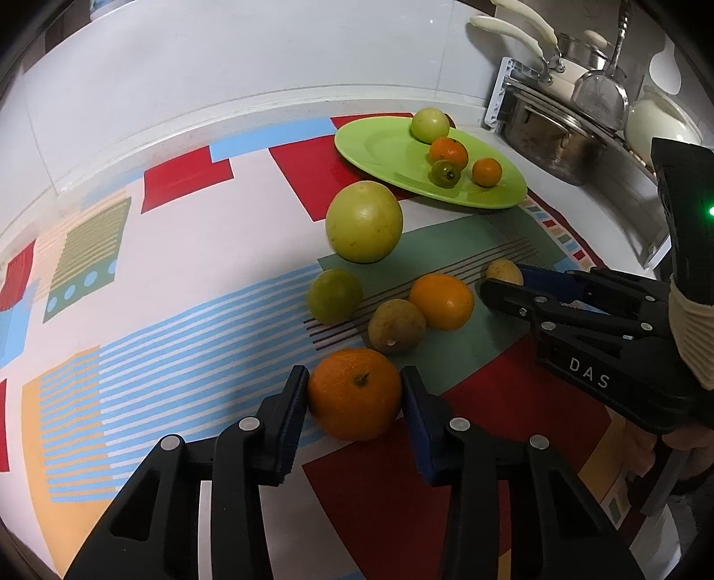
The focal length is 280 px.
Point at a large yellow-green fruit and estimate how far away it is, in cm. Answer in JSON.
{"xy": [363, 222], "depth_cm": 14.8}
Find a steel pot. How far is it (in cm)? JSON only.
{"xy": [546, 135], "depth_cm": 29.6}
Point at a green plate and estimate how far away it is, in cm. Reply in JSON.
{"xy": [380, 146], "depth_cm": 27.7}
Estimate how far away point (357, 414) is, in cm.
9.3
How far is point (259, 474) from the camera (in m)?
0.061
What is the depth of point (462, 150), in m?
0.238
